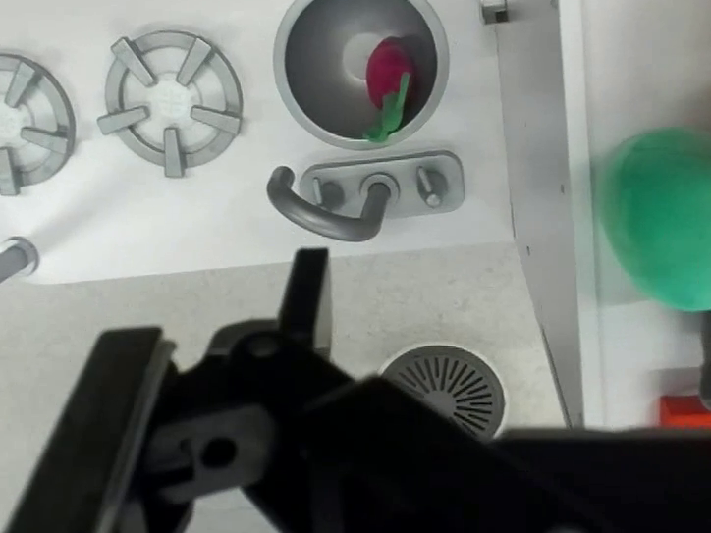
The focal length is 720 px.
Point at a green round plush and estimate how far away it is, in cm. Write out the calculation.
Pixel: (678, 186)
Opposite edges: (668, 129), (697, 310)
Span in the image = sqrt((697 - 668)^2 + (310 - 129)^2) = 183 px
Real span: about 6.6 cm
Distance from the camera = focal length * real span / span in the image = 720 * 6.6 / 183 = 26.0 cm
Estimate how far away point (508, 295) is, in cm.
121.9
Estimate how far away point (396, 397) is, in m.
0.094
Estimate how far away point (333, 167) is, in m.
0.707
